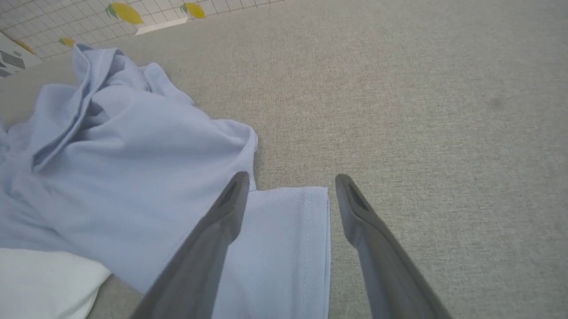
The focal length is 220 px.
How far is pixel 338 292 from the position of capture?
0.134 meters

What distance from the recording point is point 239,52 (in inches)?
10.37

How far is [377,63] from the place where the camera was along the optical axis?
219mm

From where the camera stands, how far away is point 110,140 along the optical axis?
184mm

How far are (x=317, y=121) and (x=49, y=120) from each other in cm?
25.3

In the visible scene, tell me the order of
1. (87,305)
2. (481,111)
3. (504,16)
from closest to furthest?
(87,305) → (481,111) → (504,16)

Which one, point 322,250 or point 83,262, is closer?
point 322,250

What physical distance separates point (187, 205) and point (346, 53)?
0.215 meters

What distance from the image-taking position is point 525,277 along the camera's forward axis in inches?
5.02

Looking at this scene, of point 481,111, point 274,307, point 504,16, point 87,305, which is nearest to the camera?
point 274,307

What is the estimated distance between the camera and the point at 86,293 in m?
0.157

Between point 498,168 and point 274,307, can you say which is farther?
point 498,168

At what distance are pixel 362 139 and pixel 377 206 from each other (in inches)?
2.24

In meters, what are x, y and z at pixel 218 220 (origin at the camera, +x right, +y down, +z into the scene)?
(-0.025, 0.023, 0.081)

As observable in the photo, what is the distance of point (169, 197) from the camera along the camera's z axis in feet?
0.574

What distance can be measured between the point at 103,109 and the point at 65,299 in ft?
0.529

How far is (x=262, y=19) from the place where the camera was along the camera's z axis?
0.296 metres

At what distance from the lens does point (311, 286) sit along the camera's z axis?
13.5 cm

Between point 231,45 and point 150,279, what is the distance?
0.261 m

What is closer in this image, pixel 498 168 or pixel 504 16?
pixel 498 168

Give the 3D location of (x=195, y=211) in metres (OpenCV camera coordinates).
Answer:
(-0.069, 0.042, 0.169)

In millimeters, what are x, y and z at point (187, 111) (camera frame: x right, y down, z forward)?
(-84, -40, 188)

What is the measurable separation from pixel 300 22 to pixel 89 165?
275 millimetres
